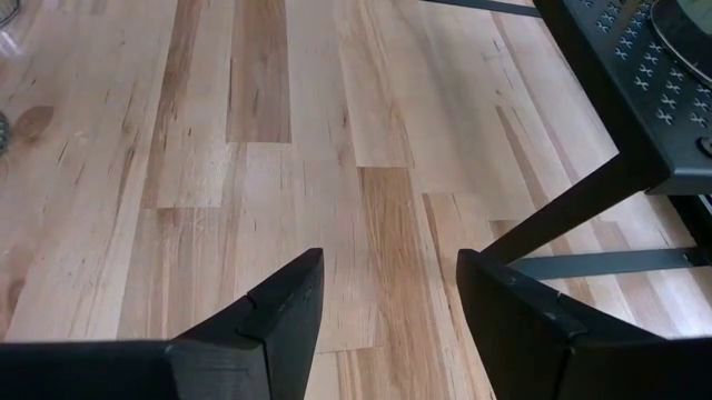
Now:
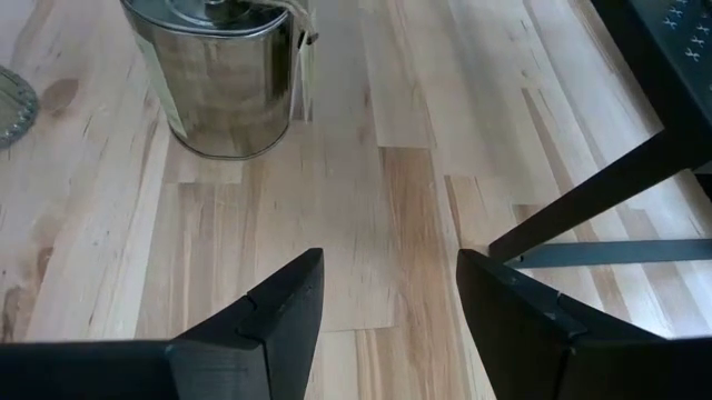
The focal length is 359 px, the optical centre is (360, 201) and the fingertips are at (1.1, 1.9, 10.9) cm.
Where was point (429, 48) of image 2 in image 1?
[406, 69]
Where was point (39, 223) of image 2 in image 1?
[11, 254]
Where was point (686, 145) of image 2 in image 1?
[645, 164]
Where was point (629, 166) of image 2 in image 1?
[597, 182]
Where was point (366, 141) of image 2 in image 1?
[345, 162]
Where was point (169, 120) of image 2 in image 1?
[147, 145]
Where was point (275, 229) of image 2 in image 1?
[255, 251]
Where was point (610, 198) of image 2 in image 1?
[585, 211]
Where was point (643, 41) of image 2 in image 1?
[597, 70]
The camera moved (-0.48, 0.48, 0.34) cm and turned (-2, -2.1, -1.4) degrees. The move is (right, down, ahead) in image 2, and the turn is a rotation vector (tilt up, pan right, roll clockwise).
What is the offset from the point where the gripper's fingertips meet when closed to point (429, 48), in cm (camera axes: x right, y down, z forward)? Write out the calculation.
In image 1: (406, 69)
Lens distortion: small
With the camera's turn undone = (406, 69) rotated by (2, 2.1, 1.4) degrees = (424, 55)
Disparity in y = 55 - 48 = 7 px, too small to triangulate
Estimated depth ≈ 31.0 cm
Right of the camera = (x - centre x) · depth / focal length = (429 - 360) · 31.0 / 359 = 6.0 cm
Down from the camera = (y - centre y) · depth / focal length = (48 - 201) · 31.0 / 359 = -13.2 cm
Offset = (right, down, depth) - fingertips = (6.0, -13.2, 31.0) - (1.1, 1.9, 10.9) = (4.9, -15.1, 20.1) cm
Would the fingertips close on that exact spot? no
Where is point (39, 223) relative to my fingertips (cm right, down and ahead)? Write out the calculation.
In image 1: (11, 254)
Lens distortion: small
With the camera's turn undone = (11, 254) rotated by (2, 2.1, 1.4) degrees = (36, 232)
Disparity in y = 232 - 223 = 9 px, too small to triangulate
Estimated depth ≈ 18.4 cm
Right of the camera ≈ -16.7 cm
Down from the camera ≈ 1.2 cm
Offset = (right, down, depth) - fingertips = (-16.7, 1.2, 18.4) - (1.1, 1.9, 10.9) = (-17.8, -0.7, 7.5) cm
Would the fingertips close on that exact spot? no
